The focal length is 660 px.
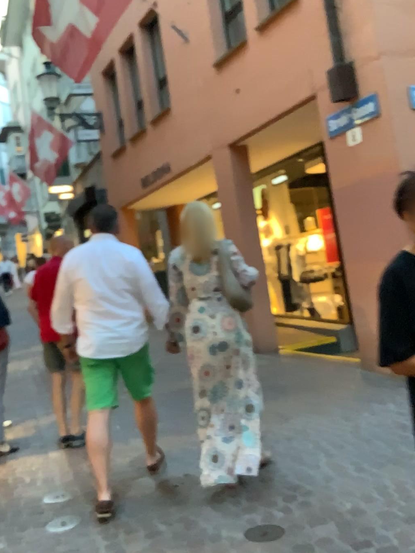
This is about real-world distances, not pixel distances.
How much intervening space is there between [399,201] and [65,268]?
96.9 inches

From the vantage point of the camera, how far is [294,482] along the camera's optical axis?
12.4 feet

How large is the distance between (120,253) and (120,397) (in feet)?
3.01

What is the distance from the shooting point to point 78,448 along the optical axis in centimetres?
503

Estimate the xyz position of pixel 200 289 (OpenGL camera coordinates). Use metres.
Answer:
(-0.04, -0.08, -3.92)

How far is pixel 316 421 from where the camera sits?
486 cm

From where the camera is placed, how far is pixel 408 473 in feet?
12.2

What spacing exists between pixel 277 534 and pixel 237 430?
2.29 ft

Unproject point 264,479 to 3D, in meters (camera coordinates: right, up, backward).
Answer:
(0.33, -1.17, -3.89)

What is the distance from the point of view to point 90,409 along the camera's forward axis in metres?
3.95

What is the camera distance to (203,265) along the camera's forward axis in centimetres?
395

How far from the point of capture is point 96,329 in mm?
3951

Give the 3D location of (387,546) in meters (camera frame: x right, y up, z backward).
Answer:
(0.77, -1.16, -2.91)

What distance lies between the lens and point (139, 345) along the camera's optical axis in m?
3.96

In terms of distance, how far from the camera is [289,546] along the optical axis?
9.99 ft
